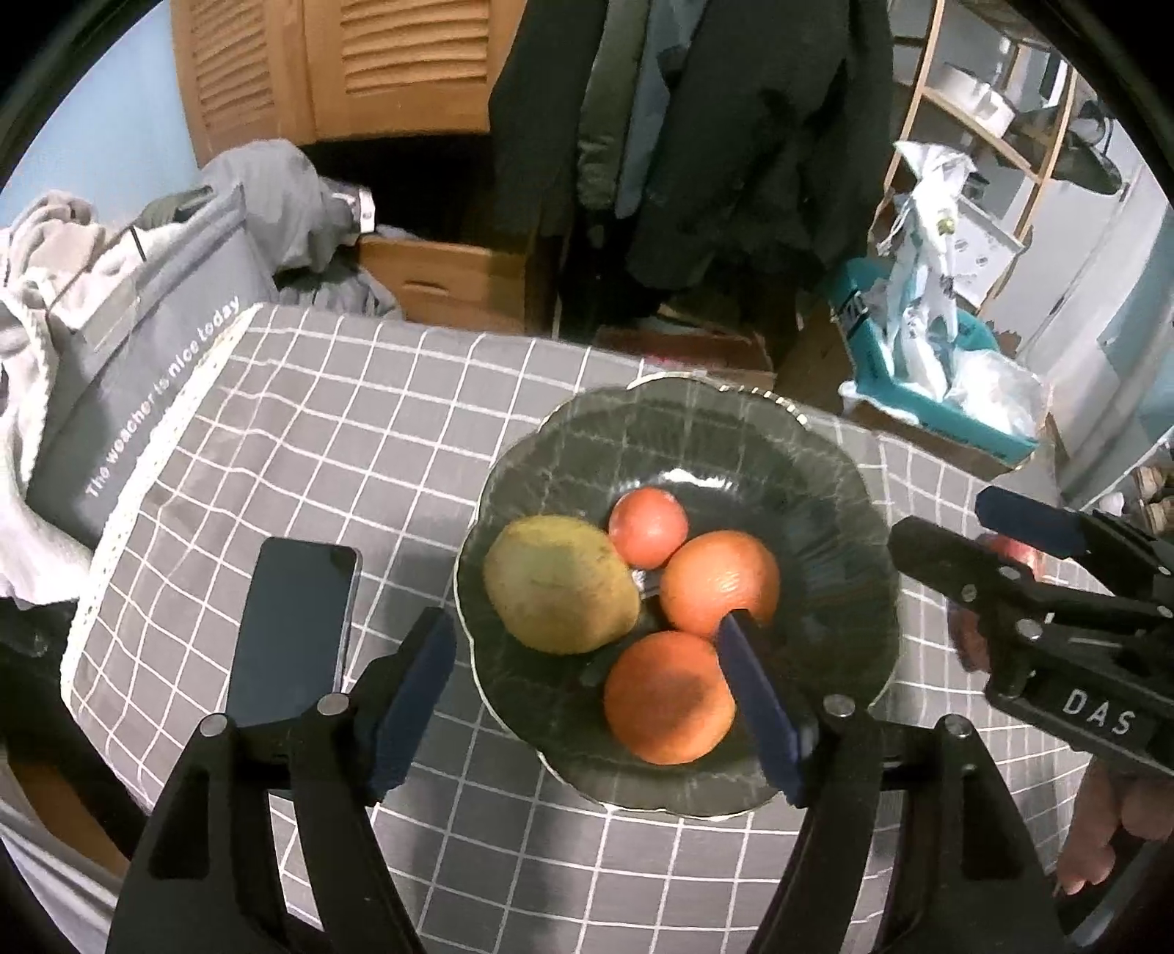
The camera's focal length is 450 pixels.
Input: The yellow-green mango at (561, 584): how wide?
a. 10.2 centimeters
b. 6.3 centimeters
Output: b
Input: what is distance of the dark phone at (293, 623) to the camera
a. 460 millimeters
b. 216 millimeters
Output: b
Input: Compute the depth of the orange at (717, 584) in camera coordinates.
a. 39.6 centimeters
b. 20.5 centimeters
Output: b
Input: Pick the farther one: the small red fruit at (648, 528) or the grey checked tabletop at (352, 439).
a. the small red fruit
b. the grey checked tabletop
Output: b
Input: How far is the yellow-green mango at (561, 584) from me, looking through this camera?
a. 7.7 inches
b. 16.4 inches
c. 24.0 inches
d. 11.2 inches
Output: a
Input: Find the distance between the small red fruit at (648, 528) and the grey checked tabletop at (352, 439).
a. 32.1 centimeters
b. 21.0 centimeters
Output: b
